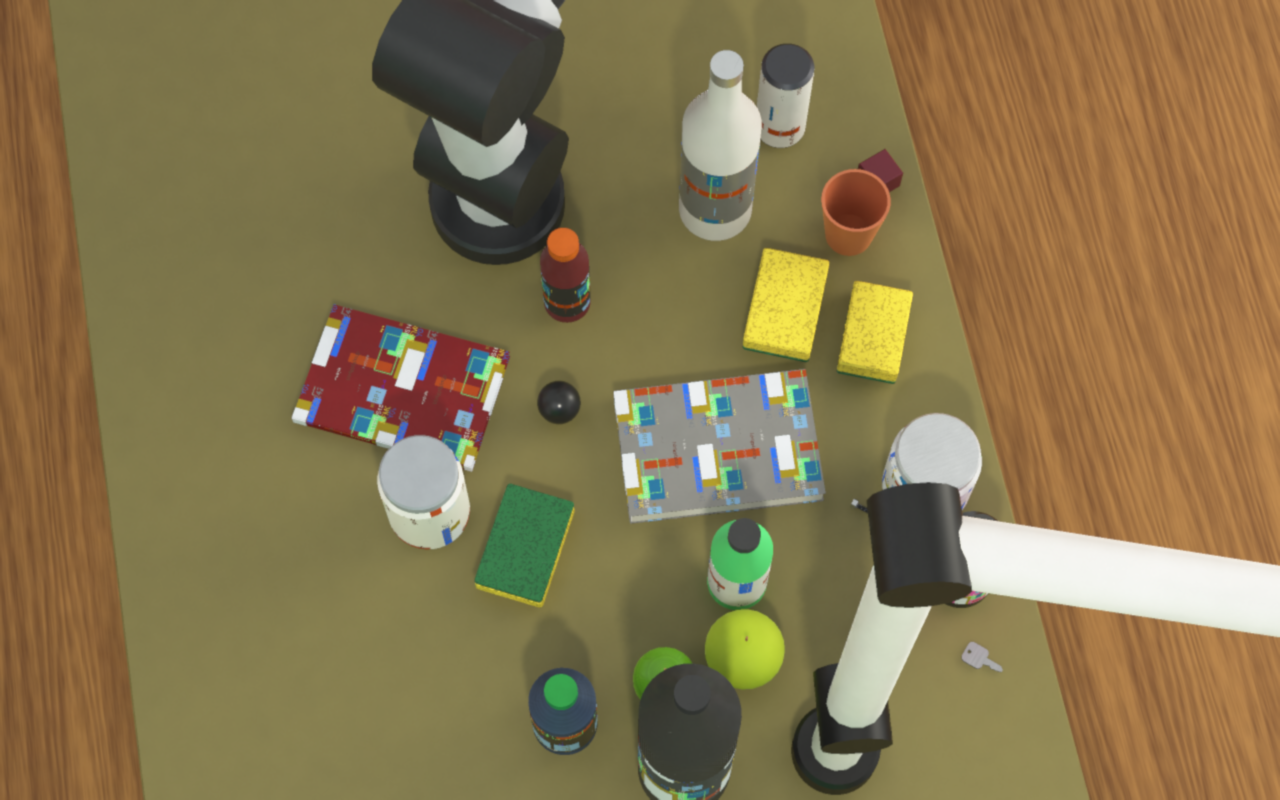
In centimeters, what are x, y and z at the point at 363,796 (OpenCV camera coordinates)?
(-26.1, 37.4, 209.8)

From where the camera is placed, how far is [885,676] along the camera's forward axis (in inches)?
67.96

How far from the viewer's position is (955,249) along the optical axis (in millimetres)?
3227

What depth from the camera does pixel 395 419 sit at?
7.275 feet

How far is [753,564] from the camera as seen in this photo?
2.049 meters

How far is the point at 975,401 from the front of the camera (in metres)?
2.239

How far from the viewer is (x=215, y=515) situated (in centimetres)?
219.5

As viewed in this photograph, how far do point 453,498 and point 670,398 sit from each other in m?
0.257

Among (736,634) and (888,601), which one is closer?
(888,601)

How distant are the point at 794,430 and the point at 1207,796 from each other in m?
1.077

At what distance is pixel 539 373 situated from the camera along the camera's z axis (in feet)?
7.377

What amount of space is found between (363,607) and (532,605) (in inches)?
6.47

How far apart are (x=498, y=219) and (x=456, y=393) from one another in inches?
7.20

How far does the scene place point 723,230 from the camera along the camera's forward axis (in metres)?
2.280

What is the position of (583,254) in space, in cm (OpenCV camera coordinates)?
(-5.5, -14.2, 217.1)

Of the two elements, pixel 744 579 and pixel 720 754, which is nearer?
pixel 720 754

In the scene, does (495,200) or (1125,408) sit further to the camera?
(1125,408)

